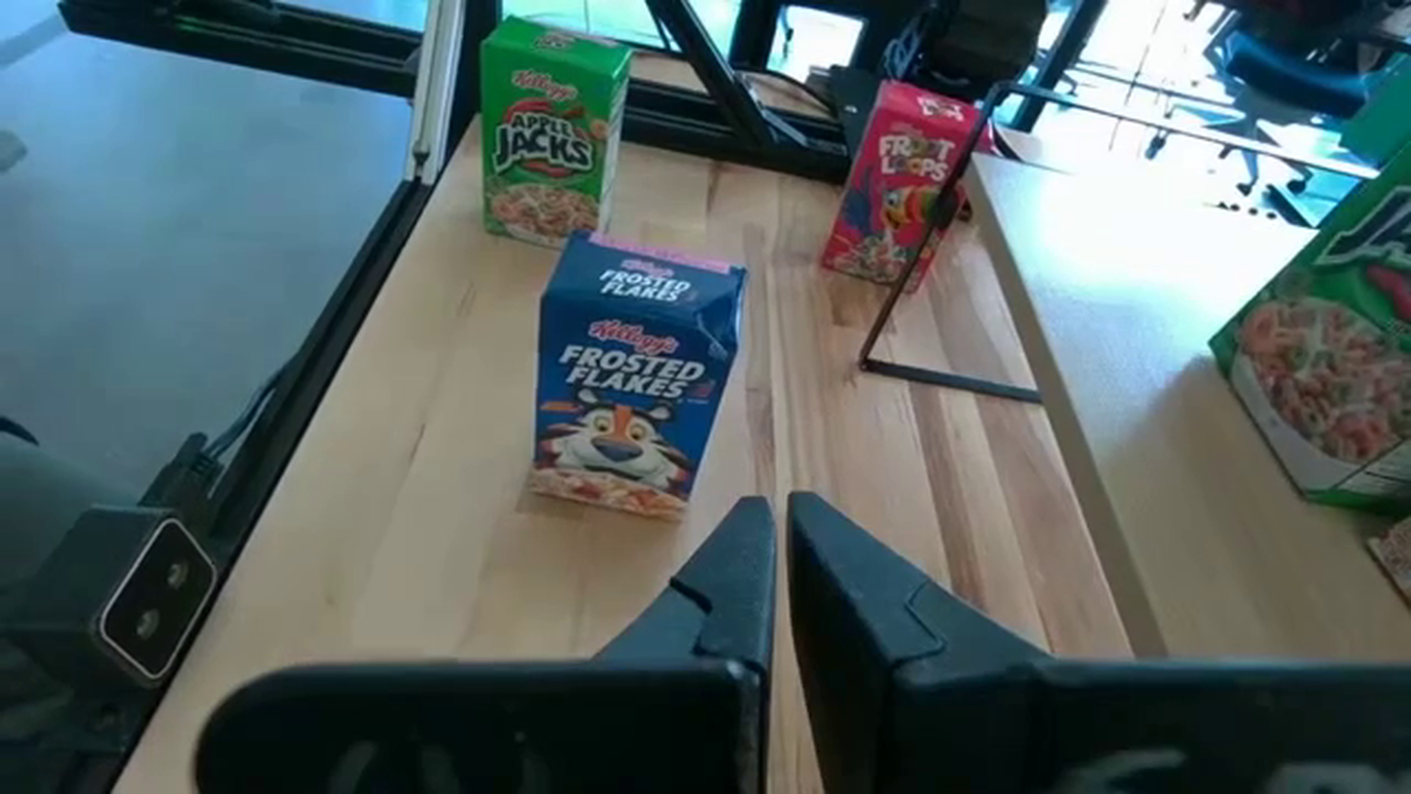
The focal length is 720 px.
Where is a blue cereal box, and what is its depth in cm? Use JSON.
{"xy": [640, 307], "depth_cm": 25.5}
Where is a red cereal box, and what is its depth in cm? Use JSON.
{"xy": [918, 122], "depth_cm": 42.5}
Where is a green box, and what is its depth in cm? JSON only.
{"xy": [556, 69], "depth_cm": 38.0}
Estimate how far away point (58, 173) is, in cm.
146.0
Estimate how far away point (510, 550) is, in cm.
31.4
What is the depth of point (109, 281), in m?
1.30
